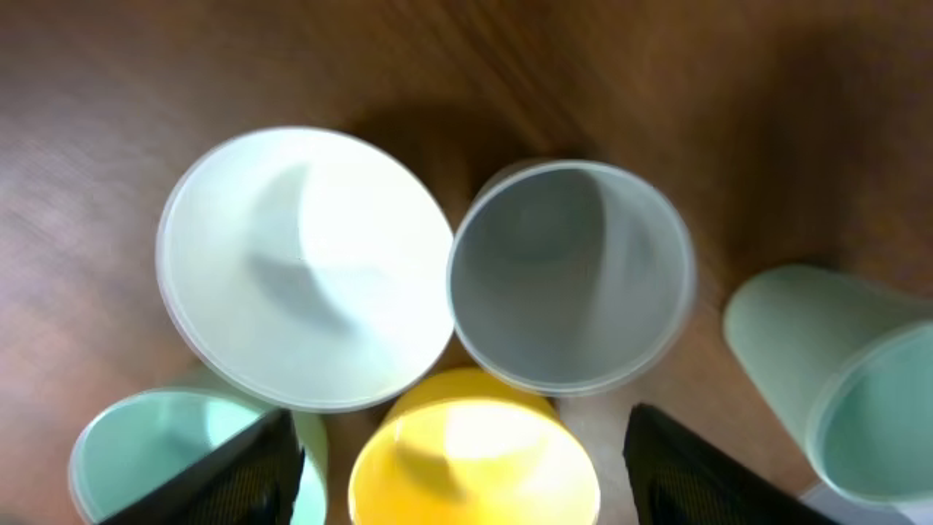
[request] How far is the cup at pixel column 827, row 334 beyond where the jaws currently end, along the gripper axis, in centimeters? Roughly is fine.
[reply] Approx. 7 cm.
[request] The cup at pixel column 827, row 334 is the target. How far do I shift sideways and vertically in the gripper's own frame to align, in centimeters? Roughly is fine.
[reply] Move the gripper 13 cm right and 3 cm down.
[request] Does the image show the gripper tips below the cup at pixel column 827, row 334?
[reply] Yes.
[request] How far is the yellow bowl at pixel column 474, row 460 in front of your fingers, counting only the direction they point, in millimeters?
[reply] Still 125 mm.
